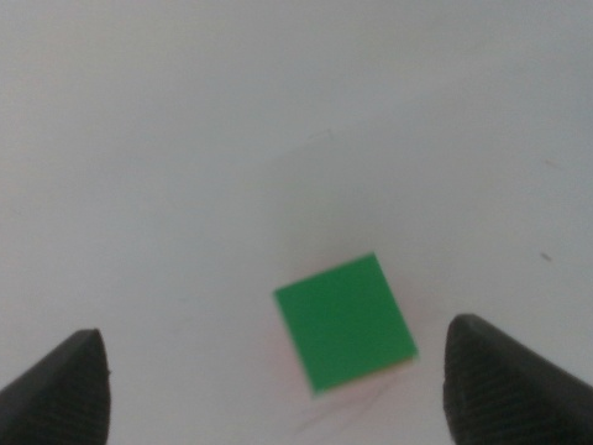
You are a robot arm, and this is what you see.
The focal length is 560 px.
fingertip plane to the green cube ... 4.2 in.
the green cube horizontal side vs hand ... Right.
